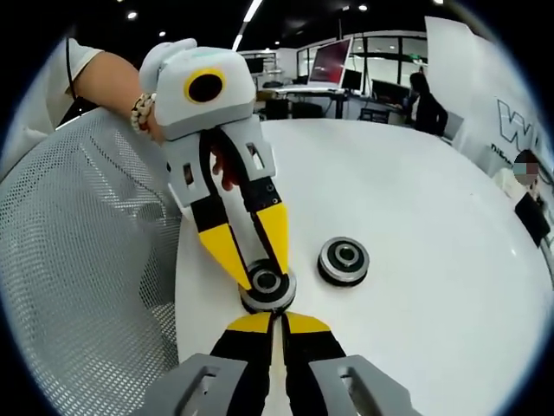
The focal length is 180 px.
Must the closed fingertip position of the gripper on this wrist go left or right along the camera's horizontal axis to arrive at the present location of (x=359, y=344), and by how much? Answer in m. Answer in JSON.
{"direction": "right", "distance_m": 0.055}

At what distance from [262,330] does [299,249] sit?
9.7 cm

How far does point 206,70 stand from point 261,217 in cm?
10.7

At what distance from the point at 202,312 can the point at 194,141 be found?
13.4cm

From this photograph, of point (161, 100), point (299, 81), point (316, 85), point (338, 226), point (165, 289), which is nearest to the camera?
point (161, 100)

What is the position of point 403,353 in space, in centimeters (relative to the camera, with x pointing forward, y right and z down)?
(8.9, 9.8, 10.4)

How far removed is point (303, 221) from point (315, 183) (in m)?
0.080

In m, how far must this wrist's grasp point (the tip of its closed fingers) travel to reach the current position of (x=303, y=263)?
0.043

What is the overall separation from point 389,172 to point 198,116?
12.56 inches

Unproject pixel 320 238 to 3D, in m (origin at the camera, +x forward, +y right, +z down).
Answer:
(0.177, 0.041, 0.018)

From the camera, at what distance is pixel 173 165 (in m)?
0.118

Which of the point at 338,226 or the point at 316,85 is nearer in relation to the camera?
the point at 338,226

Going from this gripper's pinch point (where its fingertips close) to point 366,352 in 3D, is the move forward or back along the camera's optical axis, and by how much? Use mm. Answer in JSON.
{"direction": "back", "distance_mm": 29}

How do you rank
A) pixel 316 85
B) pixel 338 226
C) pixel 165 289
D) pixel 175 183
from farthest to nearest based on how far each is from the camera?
1. pixel 316 85
2. pixel 338 226
3. pixel 165 289
4. pixel 175 183

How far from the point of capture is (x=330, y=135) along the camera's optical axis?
1.366 feet

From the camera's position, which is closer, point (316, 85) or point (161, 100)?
point (161, 100)

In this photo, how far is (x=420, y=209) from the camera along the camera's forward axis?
0.212 meters

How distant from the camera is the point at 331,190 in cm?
23.7

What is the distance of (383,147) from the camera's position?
0.381 meters

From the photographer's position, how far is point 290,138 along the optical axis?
1.279ft

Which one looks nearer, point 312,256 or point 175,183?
point 175,183

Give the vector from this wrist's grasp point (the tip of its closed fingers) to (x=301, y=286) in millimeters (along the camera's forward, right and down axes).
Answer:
(15, 14, -8)

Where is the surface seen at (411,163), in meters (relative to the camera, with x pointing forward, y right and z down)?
(0.333, 0.312, -0.133)

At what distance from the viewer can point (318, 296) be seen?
0.134m

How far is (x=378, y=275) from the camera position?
14.4 centimetres

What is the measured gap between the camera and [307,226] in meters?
0.189

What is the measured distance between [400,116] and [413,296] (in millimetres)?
2425
